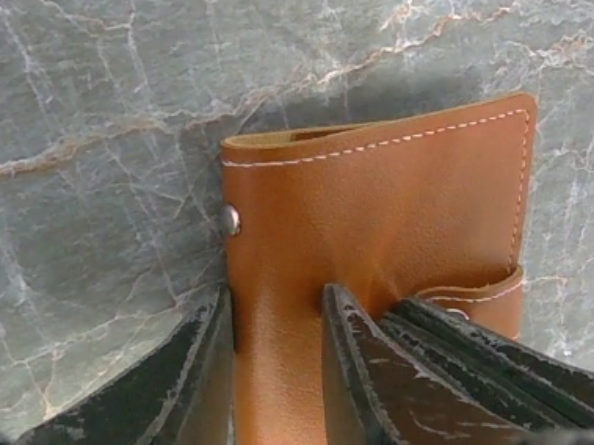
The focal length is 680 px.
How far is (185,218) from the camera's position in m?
0.14

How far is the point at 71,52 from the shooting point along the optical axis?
11.8cm

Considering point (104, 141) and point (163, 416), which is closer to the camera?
point (163, 416)

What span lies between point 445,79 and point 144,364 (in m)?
0.10

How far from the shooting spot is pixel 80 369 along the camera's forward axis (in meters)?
0.14

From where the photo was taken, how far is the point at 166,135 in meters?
0.13

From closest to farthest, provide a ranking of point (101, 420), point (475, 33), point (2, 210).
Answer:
point (101, 420) → point (2, 210) → point (475, 33)

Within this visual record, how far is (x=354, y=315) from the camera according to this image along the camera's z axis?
0.402ft

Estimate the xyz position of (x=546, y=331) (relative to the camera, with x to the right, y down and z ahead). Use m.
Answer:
(0.080, 0.035, 0.220)

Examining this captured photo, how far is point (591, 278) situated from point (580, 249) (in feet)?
0.05

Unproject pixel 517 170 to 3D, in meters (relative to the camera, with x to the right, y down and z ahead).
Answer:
(0.054, -0.013, 0.165)

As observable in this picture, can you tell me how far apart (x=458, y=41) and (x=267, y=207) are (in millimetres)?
65

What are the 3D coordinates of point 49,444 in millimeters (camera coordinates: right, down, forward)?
(-26, 23, 69)

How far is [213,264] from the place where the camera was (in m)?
0.15

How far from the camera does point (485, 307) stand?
170 millimetres

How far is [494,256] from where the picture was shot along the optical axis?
0.17 metres

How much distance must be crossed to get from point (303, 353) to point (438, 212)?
4.5 centimetres

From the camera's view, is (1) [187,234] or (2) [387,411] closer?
(2) [387,411]

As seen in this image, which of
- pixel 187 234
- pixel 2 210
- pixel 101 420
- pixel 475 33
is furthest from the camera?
pixel 475 33

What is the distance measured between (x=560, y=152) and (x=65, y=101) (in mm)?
138

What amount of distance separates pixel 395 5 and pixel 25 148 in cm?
8.4

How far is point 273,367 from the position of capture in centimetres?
15.5

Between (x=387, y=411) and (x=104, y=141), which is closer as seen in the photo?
(x=387, y=411)
